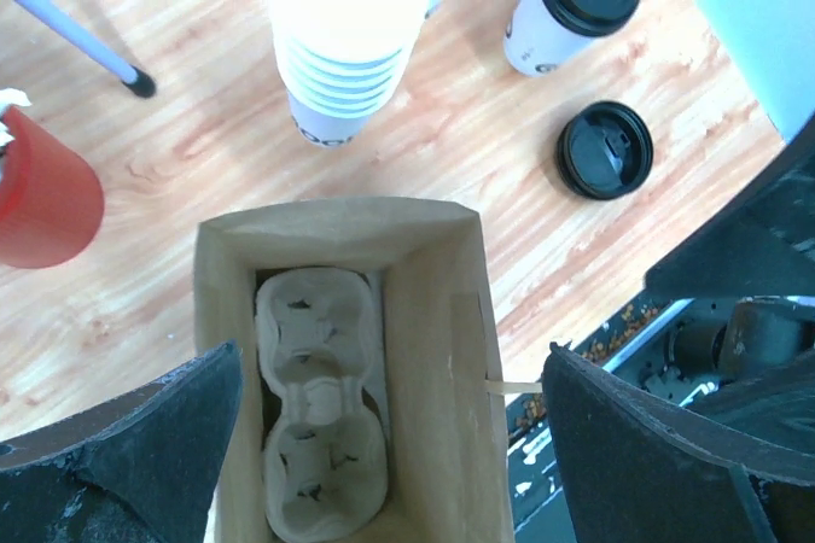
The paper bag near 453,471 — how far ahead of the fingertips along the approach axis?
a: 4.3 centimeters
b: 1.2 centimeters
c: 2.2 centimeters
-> c
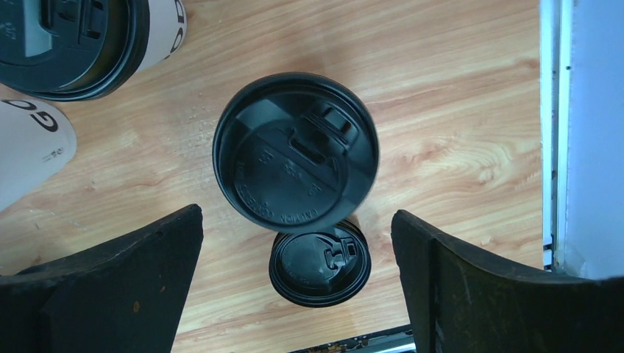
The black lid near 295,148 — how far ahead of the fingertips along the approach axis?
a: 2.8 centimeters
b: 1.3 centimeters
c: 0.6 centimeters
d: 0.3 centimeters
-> a
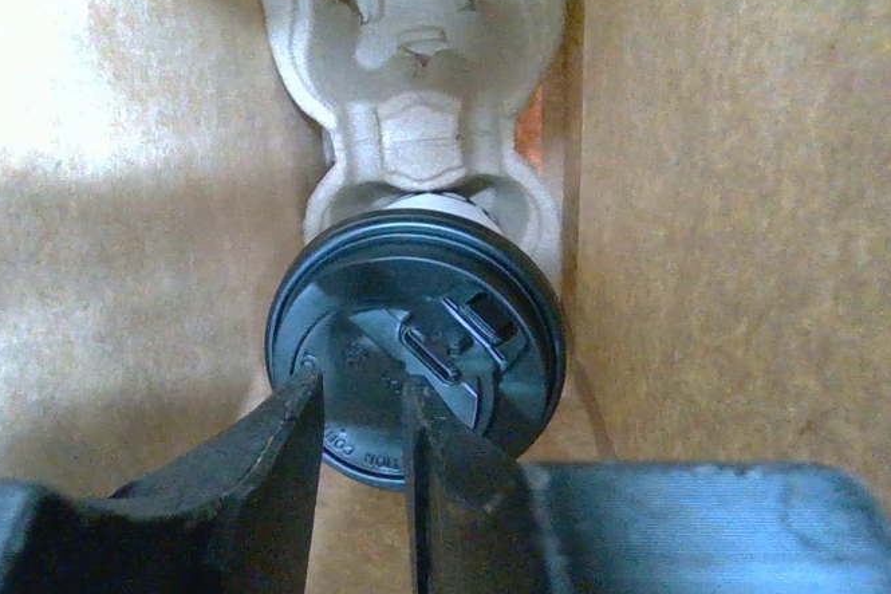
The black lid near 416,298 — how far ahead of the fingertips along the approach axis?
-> 2.4 centimeters
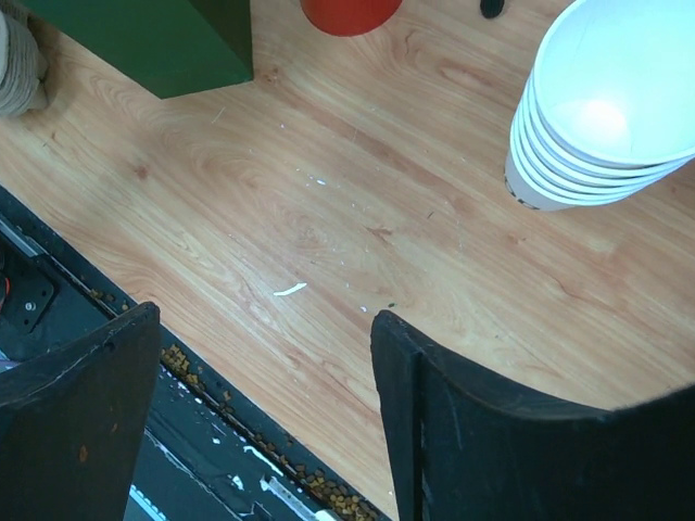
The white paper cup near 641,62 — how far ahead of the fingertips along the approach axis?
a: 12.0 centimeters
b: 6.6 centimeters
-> a
